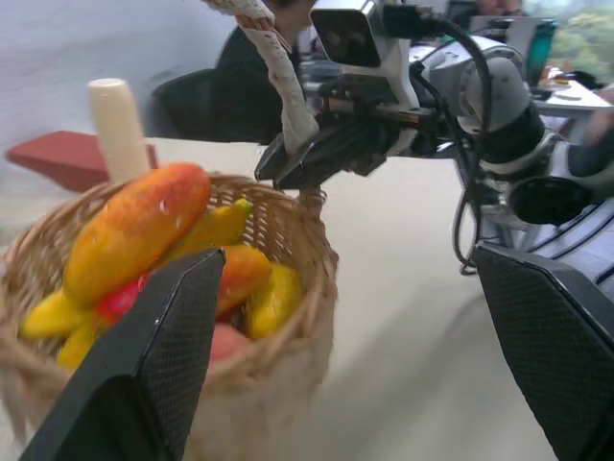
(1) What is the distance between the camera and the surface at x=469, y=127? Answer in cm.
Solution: Approximately 30.3 cm.
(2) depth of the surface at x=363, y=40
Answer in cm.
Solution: Close to 22.8 cm.
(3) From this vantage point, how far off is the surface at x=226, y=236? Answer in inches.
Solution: Approximately 11.3 in.
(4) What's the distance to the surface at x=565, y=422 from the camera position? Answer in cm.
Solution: The camera is 6.6 cm from the surface at x=565, y=422.
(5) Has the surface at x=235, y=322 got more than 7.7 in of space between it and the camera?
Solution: yes
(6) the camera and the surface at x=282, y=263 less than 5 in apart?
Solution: no
